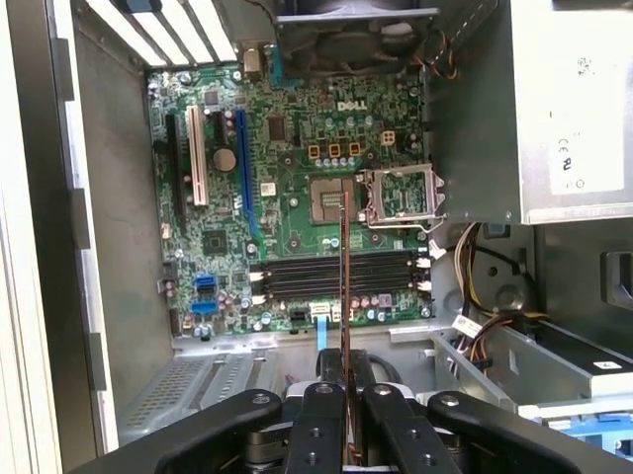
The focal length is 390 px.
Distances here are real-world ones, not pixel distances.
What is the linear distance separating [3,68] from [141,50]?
0.14 meters

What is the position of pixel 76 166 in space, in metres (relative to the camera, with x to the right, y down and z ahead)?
(-0.126, -0.039, 0.202)

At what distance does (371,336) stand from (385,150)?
0.581ft

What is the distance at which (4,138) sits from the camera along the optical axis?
0.35m

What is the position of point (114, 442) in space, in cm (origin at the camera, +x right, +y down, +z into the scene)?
(-11.3, 11.3, 21.5)

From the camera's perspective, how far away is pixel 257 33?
29.2 cm

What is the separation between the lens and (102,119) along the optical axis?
0.27 meters

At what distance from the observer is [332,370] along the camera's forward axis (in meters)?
0.14

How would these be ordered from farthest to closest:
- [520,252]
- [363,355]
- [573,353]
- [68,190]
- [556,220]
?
[520,252], [573,353], [556,220], [68,190], [363,355]

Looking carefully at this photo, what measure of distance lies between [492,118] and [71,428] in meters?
0.30

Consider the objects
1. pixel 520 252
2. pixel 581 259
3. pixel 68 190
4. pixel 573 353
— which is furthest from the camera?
pixel 520 252

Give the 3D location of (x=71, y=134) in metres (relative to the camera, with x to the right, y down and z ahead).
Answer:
(-0.127, -0.055, 0.200)

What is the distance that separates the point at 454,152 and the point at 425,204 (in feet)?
0.17

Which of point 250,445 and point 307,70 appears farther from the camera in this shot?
point 307,70

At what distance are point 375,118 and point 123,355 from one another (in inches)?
11.12

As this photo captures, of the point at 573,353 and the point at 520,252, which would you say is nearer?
the point at 573,353

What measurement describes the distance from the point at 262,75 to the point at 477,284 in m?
0.28

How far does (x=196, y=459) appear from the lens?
8.9 cm

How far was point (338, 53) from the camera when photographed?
26.0 centimetres

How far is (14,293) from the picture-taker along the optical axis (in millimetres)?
359

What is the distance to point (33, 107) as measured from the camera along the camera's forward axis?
0.639 ft

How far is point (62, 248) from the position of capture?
20.0cm

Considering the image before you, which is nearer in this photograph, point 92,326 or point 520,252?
point 92,326
